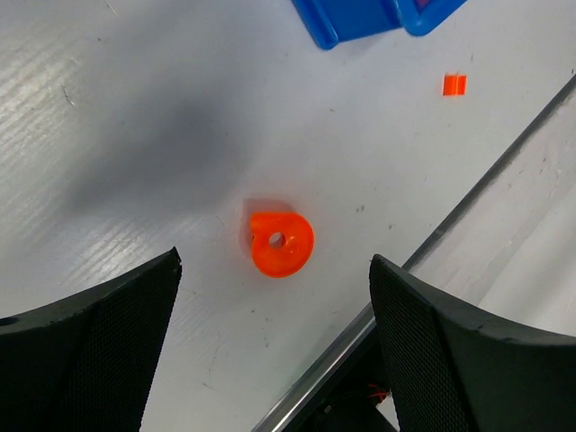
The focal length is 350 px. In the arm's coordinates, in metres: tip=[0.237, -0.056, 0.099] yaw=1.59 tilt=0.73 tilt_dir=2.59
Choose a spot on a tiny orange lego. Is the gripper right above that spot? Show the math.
Tiny orange lego: pixel (454, 85)
Where the gripper would land: (215, 207)
Offset right in the picture ≈ 0.209 m
Offset up in the picture ≈ 0.084 m
Picture right, in the arm's axes = (cos(yaw), sin(yaw)) = (cos(1.59), sin(1.59)) = (-0.019, 1.000)
Picture up, in the arm's axes = (-sin(yaw), cos(yaw)) = (-1.000, -0.019)
Move = offset right × picture right + offset up × picture up = 0.209 × (-0.019, 1.000) + 0.084 × (-1.000, -0.019) = (-0.088, 0.207) m
Target = tip + move = (0.237, -0.056) + (-0.088, 0.207) = (0.149, 0.151) m
Length of the move = √((-0.088)² + 0.207²) = 0.225 m
Lined up (within 0.02 m)? 0.225 ≥ 0.02, so no
